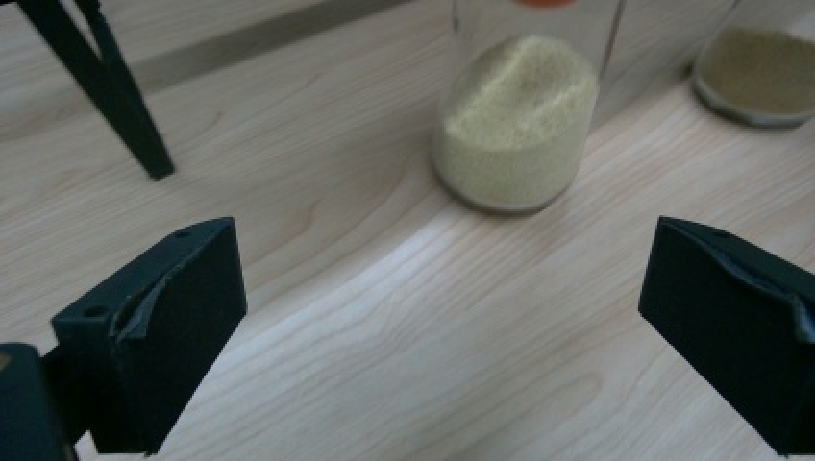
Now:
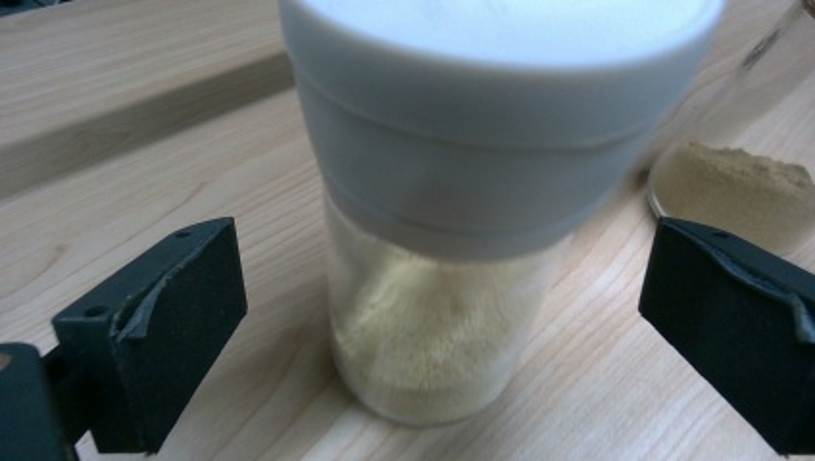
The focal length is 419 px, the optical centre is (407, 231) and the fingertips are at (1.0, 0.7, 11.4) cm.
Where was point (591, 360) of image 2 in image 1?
[637, 187]
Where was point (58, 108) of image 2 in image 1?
[202, 27]
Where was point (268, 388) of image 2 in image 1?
[384, 195]
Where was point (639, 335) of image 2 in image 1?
[678, 173]
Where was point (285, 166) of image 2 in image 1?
[383, 62]
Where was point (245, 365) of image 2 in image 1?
[363, 183]
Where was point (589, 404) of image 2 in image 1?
[635, 213]
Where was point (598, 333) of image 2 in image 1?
[644, 171]
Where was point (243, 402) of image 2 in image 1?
[365, 203]
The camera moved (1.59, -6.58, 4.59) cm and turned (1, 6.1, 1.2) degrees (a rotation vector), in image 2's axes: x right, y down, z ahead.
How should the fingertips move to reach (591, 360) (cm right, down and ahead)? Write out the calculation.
Same point in image 1: (637, 187)
Lens distortion: small
With the camera's turn undone = (637, 187) rotated by (-1, -6.1, -1.2) degrees = (581, 192)
Disparity in y = 192 - 360 = -168 px
Pixels from centre = 192 - 231 = -39 px
Depth = (focal length * move down - pixels from centre * move ahead) / disparity = (419 * (-6.58) - (-39) * 4.59) / (-168) = (-2757.02 - (-179.01)) / (-168) = -2578.01 / (-168) = 15.3 cm
Right of the camera = (x - centre x) * depth / focal length = (591 - 407) * 15.3 / 419 = 6.7 cm
Down from the camera = (y - centre y) * depth / focal length = (360 - 231) * 15.3 / 419 = 4.7 cm
From the fingertips = (right, down, depth) - fingertips = (6.7, 4.7, 15.3) - (1.0, 0.7, 11.4) = (5.7, 4.0, 3.9) cm
Between the fingers? no
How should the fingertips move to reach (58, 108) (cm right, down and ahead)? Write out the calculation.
Same point in image 1: (202, 27)
Lens distortion: small
With the camera's turn undone = (202, 27) rotated by (-1, -6.1, -1.2) degrees = (141, 29)
Disparity in x = 141 - 58 = 83 px
Pixels from centre = 141 - 407 = -266 px
Depth = (focal length * move right - pixels from centre * move ahead) / disparity = (419 * 1.59 - (-266) * 4.59) / 83 = (666.21 - (-1220.94)) / 83 = 1887.15 / 83 = 22.7 cm
Right of the camera ≈ -19.1 cm
Down from the camera ≈ -6.8 cm
From the fingertips = (right, down, depth) - fingertips = (-19.1, -6.8, 22.7) - (1.0, 0.7, 11.4) = (-20.1, -7.5, 11.3) cm
Between the fingers? no
